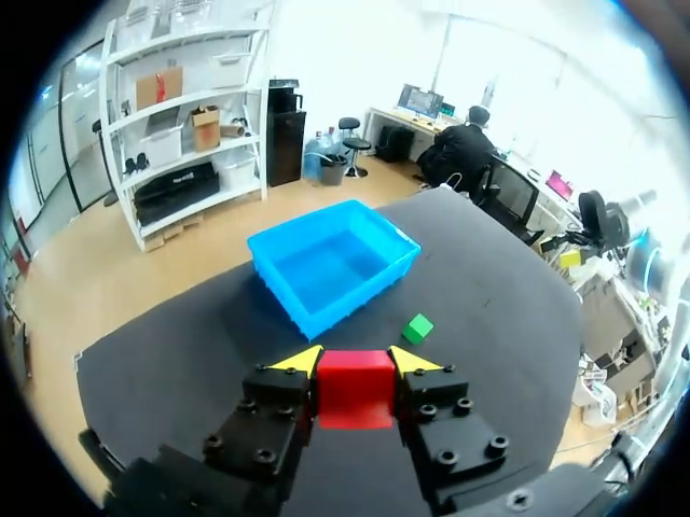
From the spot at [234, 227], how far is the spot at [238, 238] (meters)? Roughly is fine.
Looks like 0.13 meters.

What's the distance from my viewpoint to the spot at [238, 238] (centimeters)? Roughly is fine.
136 centimeters or so.

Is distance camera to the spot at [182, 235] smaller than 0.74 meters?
no

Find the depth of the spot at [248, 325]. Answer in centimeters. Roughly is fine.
Approximately 29 centimeters.

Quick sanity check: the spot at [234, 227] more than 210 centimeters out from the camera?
no

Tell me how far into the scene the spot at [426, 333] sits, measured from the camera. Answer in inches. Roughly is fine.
Around 12 inches.

